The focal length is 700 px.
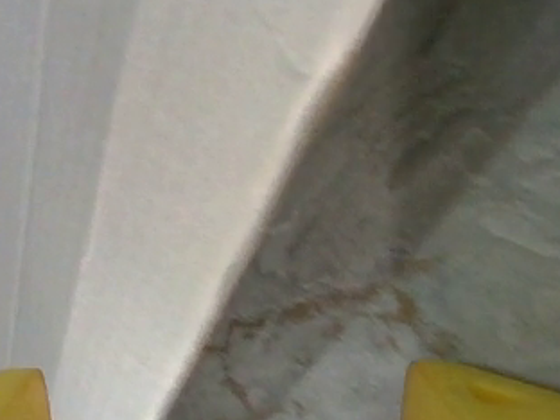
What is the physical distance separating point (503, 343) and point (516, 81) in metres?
0.033

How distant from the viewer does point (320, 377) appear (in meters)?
0.119

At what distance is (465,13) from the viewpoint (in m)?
0.078

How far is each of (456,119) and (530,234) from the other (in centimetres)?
1.5

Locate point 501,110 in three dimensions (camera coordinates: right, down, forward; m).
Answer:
(0.024, -0.011, 0.079)

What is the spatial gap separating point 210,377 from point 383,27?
8.6 cm

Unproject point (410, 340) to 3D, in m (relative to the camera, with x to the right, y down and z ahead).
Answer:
(0.018, 0.018, 0.101)

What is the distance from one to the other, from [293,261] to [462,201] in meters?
0.035

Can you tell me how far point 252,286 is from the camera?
0.411 ft

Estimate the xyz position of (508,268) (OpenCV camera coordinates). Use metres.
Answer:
(0.027, 0.007, 0.085)

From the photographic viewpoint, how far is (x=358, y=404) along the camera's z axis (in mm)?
114

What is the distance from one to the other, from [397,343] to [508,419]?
2.6cm

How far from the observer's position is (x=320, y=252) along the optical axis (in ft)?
0.357

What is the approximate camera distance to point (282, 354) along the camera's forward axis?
4.91 inches

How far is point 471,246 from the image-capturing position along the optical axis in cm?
8.8

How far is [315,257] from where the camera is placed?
4.35 inches

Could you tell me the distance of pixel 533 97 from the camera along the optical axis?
0.076 meters

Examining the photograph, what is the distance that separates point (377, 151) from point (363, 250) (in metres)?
0.015
